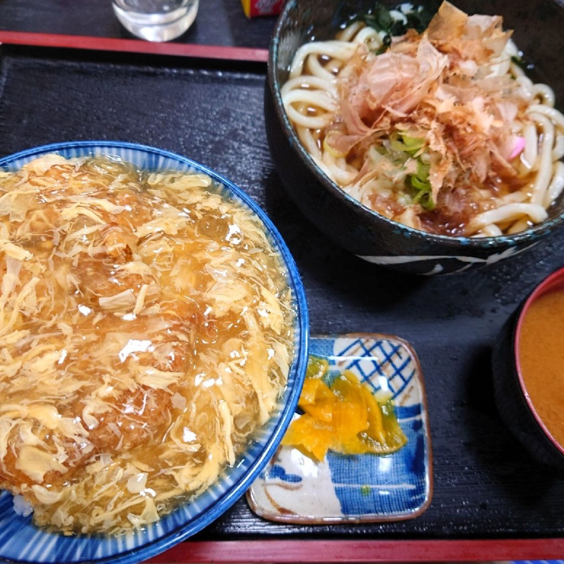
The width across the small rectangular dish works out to 10.2 centimeters.
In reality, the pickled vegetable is 4.8 centimeters wide.
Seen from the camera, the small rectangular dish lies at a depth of 37.3 centimeters.
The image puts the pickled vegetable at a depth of 38.1 centimeters.
